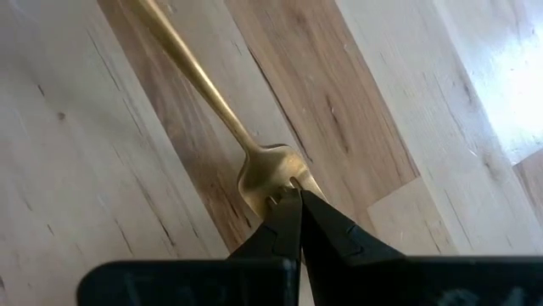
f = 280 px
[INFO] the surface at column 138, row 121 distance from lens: 10 cm
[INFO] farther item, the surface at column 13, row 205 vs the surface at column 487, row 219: the surface at column 487, row 219
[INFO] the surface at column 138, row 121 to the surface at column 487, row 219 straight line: 16 cm
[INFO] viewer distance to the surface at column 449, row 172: 12 cm
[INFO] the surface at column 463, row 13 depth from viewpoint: 12 cm
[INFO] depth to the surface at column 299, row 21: 11 cm
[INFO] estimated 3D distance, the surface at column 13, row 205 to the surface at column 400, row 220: 15 cm
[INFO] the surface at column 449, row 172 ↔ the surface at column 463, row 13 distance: 7 cm
